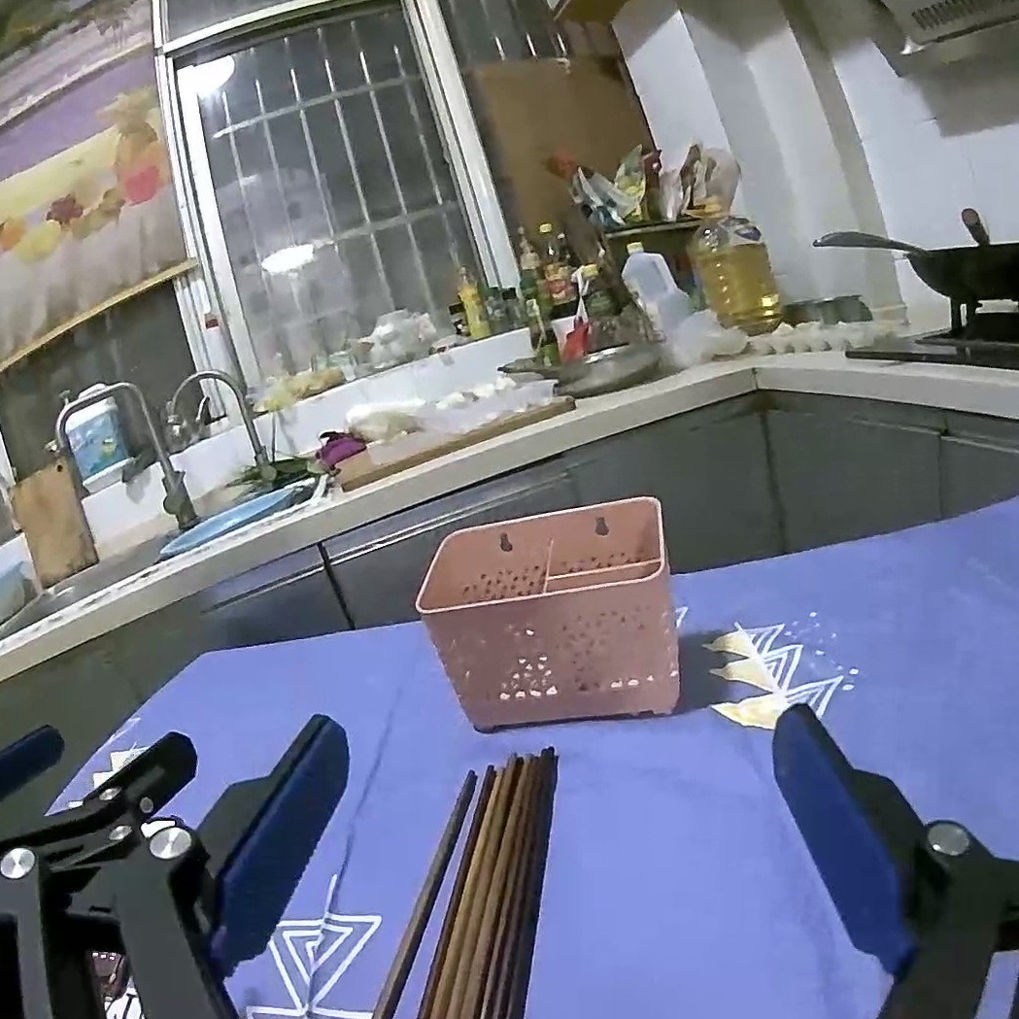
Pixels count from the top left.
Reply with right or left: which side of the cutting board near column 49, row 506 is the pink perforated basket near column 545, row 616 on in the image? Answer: right
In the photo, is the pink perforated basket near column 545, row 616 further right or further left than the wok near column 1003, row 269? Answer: left
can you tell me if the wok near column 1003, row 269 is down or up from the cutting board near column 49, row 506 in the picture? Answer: up
